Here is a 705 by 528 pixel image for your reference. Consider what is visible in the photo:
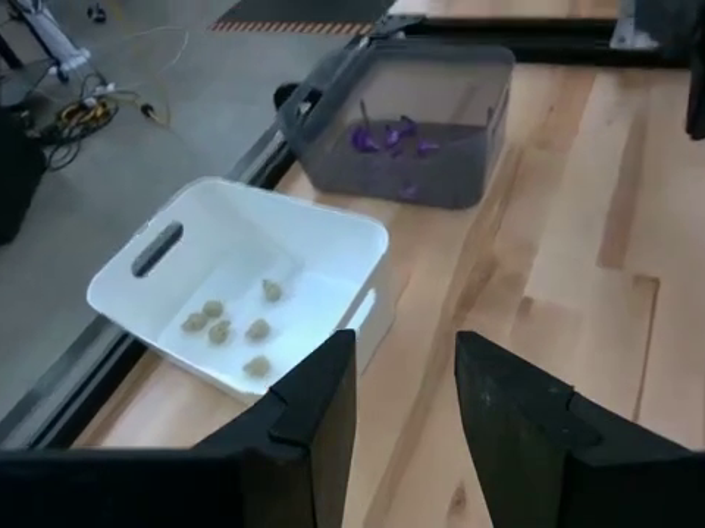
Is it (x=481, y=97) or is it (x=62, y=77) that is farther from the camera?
(x=62, y=77)

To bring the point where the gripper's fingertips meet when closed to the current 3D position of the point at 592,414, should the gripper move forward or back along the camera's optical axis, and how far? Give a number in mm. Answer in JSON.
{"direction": "back", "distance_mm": 43}

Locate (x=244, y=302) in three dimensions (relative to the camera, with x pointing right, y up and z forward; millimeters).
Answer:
(-90, -33, 401)

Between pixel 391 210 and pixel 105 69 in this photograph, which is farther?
pixel 105 69

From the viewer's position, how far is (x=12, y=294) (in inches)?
73.63

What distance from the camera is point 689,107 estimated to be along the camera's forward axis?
13.68 inches

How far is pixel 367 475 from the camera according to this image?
29.5 cm

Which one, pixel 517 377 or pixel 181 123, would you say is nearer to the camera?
pixel 517 377

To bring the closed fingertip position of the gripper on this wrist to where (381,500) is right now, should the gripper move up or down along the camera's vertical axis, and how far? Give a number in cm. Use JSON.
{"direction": "down", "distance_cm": 12.3}

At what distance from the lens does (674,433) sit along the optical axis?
270 mm

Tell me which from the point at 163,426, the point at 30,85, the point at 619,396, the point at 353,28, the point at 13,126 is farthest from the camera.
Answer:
the point at 30,85

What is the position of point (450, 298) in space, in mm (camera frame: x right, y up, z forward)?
(75, -27, 366)

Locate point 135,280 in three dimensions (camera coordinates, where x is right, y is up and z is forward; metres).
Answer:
(-0.169, -0.013, 0.374)

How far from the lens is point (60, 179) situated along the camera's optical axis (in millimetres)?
2345

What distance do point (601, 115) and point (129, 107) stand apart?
275.5 cm

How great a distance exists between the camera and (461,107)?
19.76 inches

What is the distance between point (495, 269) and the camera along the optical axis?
37.3 centimetres

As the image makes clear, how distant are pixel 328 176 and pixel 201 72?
264.3 centimetres

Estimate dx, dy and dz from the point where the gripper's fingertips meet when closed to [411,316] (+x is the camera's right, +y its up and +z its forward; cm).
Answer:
(3.3, -2.0, 25.5)

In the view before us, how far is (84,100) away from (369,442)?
3096 mm

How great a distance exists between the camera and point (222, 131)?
7.497 ft

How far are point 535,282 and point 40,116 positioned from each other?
323.5 centimetres

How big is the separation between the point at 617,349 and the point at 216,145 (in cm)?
214.9

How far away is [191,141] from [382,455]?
2.251m

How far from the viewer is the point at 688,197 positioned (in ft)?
1.230

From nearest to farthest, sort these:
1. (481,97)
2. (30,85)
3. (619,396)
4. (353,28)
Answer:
(619,396) < (481,97) < (353,28) < (30,85)

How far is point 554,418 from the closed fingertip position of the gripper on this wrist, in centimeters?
4.7
